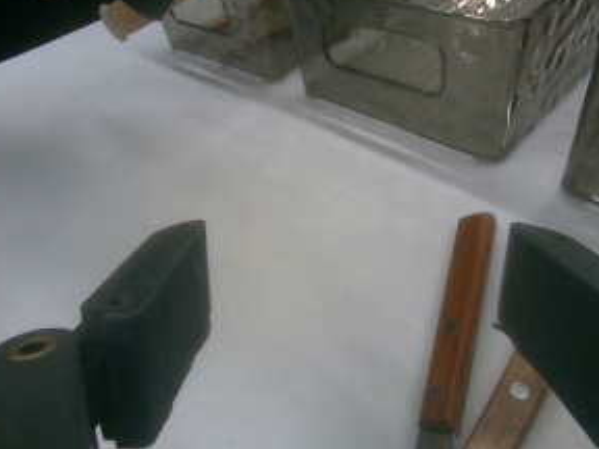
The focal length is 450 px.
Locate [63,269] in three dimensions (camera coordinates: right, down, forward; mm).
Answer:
(-125, 24, 244)

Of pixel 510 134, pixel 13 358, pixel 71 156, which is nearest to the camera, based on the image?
pixel 13 358

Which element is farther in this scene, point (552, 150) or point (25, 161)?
point (25, 161)

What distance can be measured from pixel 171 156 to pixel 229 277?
11.7 cm

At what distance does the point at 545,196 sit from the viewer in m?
0.215

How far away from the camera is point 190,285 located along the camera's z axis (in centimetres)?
8.7

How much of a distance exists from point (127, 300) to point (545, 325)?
0.072 meters

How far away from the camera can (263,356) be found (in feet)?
0.611

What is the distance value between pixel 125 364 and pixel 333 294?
0.459 ft

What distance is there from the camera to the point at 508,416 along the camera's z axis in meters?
0.141

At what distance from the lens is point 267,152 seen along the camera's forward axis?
28.2cm

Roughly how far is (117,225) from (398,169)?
6.37 inches

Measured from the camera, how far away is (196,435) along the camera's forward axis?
169 millimetres

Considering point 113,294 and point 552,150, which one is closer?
point 113,294

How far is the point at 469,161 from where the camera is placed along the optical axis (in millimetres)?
242

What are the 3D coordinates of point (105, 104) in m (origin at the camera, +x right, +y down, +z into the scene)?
(-0.156, -0.097, 0.367)

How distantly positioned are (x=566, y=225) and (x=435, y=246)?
6.0 centimetres

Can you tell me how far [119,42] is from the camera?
452mm

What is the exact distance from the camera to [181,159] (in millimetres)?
295

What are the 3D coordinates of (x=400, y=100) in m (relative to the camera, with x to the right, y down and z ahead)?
(0.057, -0.070, 0.255)

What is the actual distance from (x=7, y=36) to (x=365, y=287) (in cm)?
67.0

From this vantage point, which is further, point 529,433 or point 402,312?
point 402,312

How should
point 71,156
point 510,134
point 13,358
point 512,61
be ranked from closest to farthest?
point 13,358 → point 512,61 → point 510,134 → point 71,156
